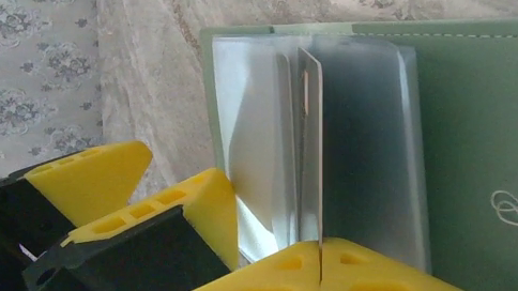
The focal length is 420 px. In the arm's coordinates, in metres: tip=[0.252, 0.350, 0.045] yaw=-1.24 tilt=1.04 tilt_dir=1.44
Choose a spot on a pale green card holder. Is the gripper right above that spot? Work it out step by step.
Pale green card holder: at (486, 135)
Going straight down, the gripper lands at: (378, 244)
Offset right in the picture: about 0.026 m
Offset up in the picture: about 0.028 m
Picture right, in the arm's axes = (cos(yaw), sin(yaw)) = (cos(-1.24), sin(-1.24)) = (0.325, -0.946)
Picture up, in the arm's axes = (-sin(yaw), cos(yaw)) = (0.946, 0.325)
Move = offset right * picture right + offset up * picture up = 0.026 * (0.325, -0.946) + 0.028 * (0.946, 0.325) = (0.035, -0.015) m
Goal = tip + move = (0.252, 0.350) + (0.035, -0.015) = (0.287, 0.335) m
Distance to move = sqrt(0.035^2 + (-0.015)^2) = 0.038 m
Lined up (within 0.02 m)? 0.038 >= 0.02, so no
